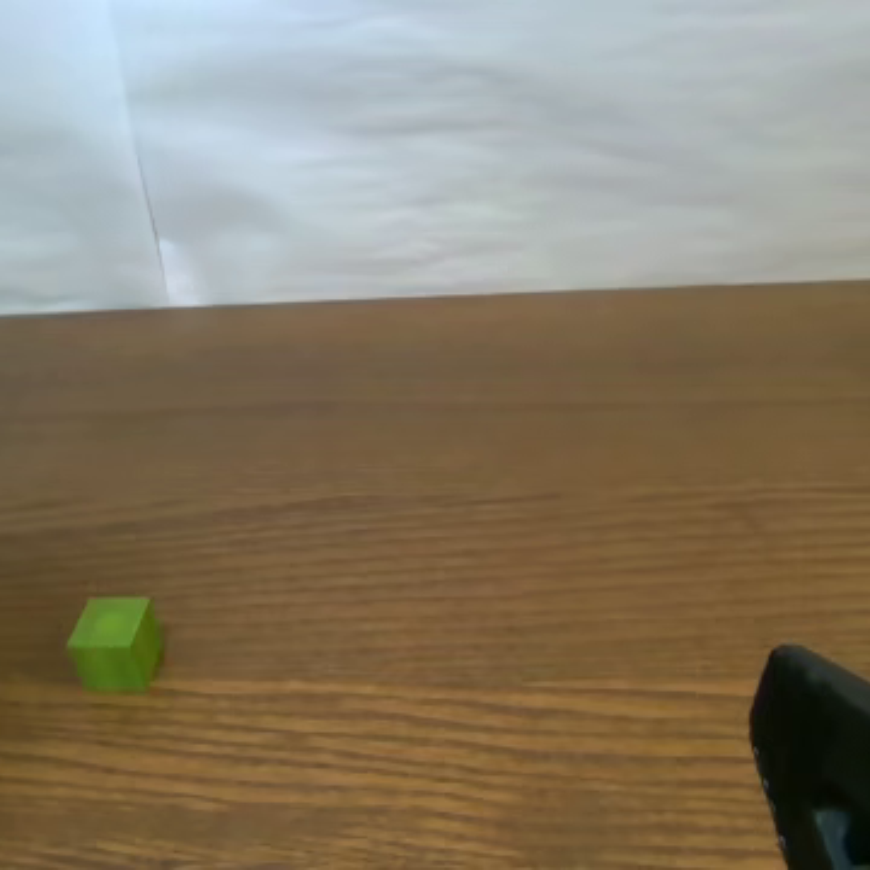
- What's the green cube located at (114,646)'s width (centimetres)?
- It measures about 3.7 cm.
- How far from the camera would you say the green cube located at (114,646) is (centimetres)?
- Its depth is about 30.7 cm.
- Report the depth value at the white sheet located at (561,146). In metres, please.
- Maybe 0.562 m.
